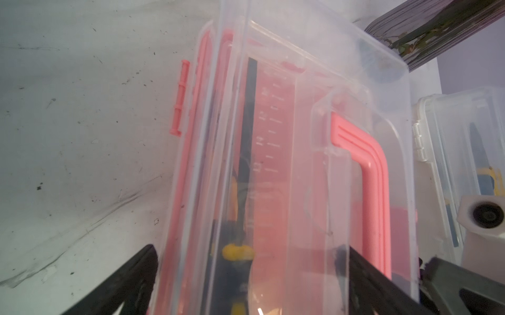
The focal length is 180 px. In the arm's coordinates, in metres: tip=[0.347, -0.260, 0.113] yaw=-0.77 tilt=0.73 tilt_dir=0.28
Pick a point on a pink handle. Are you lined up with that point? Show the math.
Pink handle: at (370, 155)
Spot straight below the gripper: (211, 221)
Error right in the picture ≈ 0.064 m
Error up in the picture ≈ 0.050 m
Picture right, in the arm's axes = (cos(yaw), sin(yaw)) = (cos(-0.77), sin(-0.77)) = (0.718, -0.696)
Picture up, in the arm's axes = (-sin(yaw), cos(yaw)) = (0.696, 0.718)
Move = error right × picture right + error up × picture up = 0.064 × (0.718, -0.696) + 0.050 × (0.696, 0.718) = (0.081, -0.009) m
Target = tip + move = (0.347, -0.260) + (0.081, -0.009) = (0.428, -0.269) m
Distance to move = √(0.081² + (-0.009)²) = 0.081 m
Lined up (within 0.02 m)? 0.081 ≥ 0.02, so no
